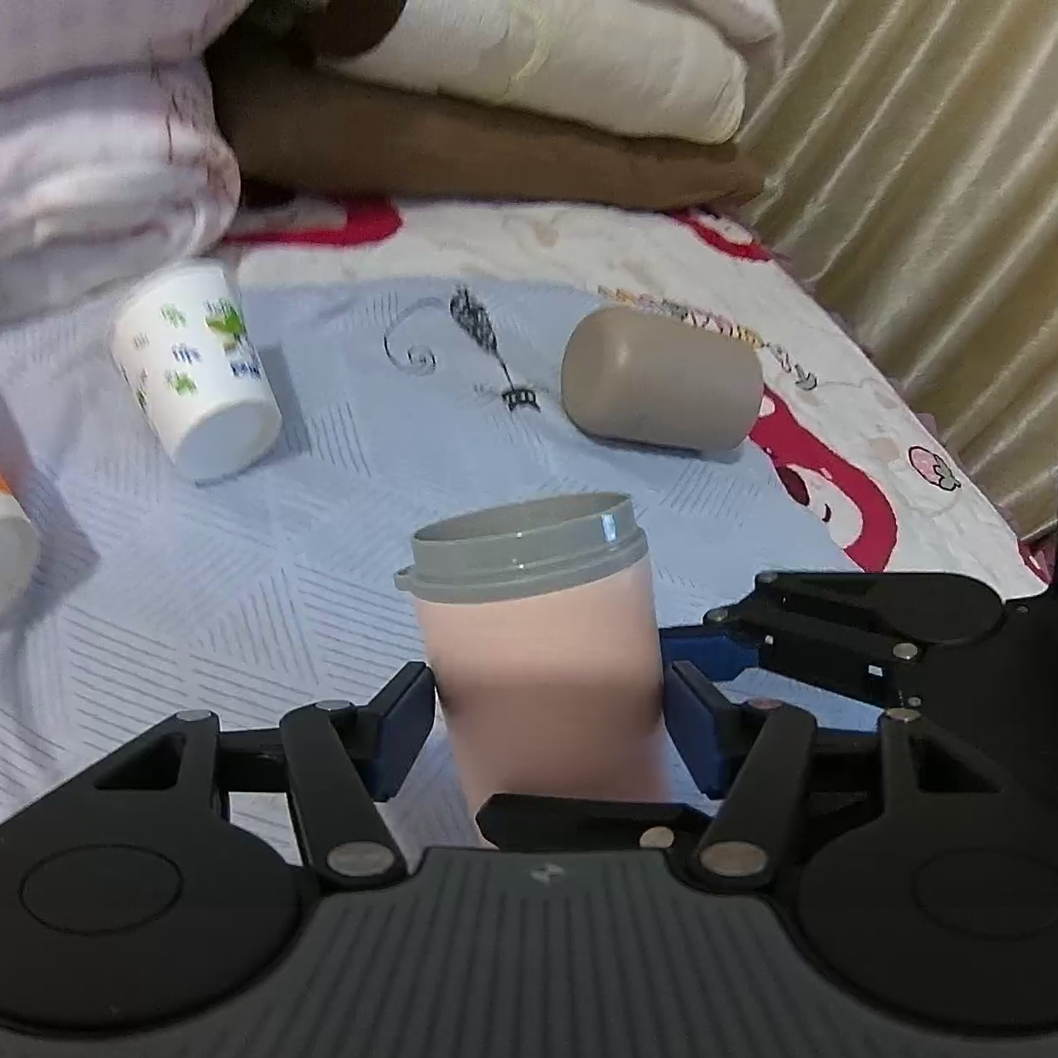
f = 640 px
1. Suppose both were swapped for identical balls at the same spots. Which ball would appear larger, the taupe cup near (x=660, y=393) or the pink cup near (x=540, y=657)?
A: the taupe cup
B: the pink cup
B
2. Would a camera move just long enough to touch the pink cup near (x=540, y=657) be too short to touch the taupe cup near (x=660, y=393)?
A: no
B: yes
B
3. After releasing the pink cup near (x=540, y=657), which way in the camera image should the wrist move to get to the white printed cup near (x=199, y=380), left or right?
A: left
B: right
A
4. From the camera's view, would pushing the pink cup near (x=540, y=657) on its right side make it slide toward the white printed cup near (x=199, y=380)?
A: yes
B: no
A
